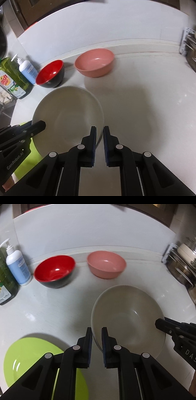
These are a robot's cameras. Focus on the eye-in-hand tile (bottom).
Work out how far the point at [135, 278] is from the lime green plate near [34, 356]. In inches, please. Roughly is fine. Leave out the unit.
15
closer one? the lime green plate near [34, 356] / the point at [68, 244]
lime green plate near [34, 356]
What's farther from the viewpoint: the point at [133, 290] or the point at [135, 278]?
point at [135, 278]
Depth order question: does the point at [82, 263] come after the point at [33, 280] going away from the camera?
Yes.
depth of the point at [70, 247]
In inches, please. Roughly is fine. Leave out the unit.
11
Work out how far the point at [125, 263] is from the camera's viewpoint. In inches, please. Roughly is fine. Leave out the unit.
11
